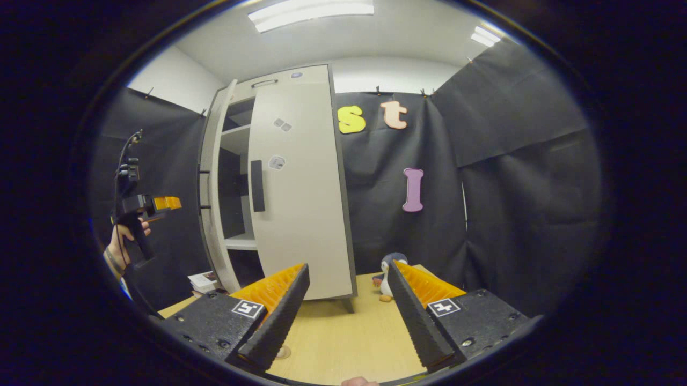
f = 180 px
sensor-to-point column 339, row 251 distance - 0.470 metres
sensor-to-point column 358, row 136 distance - 1.011 metres
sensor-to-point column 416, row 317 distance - 0.067 metres
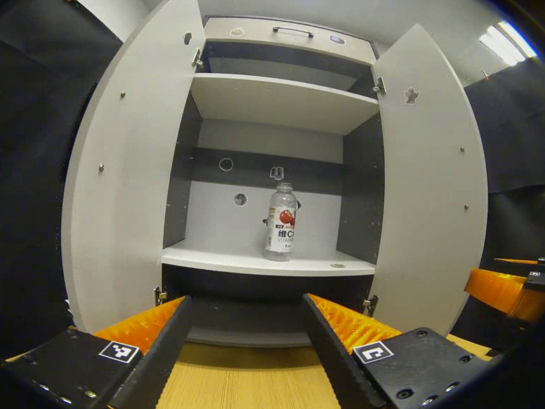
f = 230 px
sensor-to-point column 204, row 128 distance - 0.649 metres
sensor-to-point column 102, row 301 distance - 0.170 metres
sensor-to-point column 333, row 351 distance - 0.085 metres
